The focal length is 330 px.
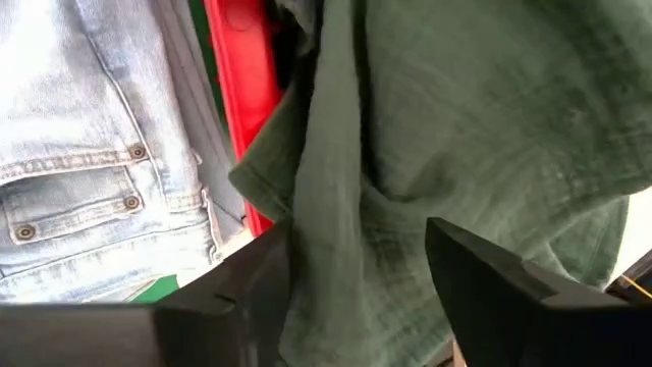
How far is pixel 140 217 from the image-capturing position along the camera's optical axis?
245 mm

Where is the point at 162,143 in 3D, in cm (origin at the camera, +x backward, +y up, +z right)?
(-23.2, 2.9, -11.4)

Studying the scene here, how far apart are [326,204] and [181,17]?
0.693 ft

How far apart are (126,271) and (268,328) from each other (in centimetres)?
22.7

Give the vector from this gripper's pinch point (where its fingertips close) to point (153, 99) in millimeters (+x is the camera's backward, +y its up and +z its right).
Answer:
(-113, 76, -126)

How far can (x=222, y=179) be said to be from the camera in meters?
0.280

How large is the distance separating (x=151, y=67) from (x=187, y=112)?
3.9 cm

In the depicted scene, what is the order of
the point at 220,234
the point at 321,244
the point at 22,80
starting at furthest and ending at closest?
the point at 220,234
the point at 22,80
the point at 321,244

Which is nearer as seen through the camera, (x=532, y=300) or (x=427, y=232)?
(x=532, y=300)

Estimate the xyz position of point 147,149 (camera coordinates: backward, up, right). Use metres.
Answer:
(-0.230, 0.025, -0.124)

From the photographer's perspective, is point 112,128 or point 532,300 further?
point 112,128

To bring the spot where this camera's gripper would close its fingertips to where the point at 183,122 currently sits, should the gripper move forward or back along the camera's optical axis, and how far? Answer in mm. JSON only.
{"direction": "forward", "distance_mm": 134}

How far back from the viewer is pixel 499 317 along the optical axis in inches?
2.66

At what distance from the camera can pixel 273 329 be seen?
0.084 metres

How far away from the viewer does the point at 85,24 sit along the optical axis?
7.99 inches

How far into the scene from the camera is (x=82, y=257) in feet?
0.780

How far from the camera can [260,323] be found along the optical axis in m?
0.072

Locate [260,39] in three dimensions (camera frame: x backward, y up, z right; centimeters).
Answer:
(-10.2, 4.5, -2.0)

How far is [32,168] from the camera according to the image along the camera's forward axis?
0.660ft

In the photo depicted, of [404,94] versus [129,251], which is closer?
[404,94]

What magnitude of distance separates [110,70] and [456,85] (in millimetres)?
210

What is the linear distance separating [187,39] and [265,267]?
22.3 centimetres

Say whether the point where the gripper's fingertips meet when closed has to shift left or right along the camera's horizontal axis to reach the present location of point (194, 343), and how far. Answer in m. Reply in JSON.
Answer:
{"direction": "left", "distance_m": 0.028}

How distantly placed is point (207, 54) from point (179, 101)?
4.3 cm

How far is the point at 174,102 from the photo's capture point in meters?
0.229

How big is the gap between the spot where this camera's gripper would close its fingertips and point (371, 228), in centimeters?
0.9

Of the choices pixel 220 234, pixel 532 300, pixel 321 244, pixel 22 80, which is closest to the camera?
pixel 532 300
